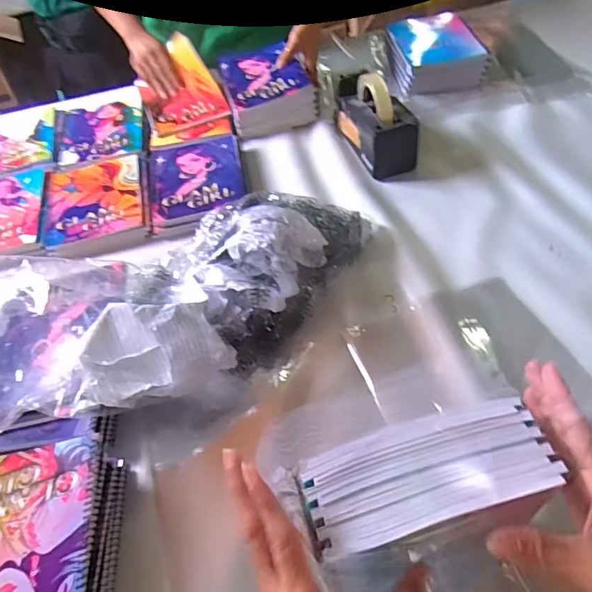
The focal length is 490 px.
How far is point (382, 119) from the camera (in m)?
0.784
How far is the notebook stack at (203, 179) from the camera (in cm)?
83.2
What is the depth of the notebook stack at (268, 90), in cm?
94.4
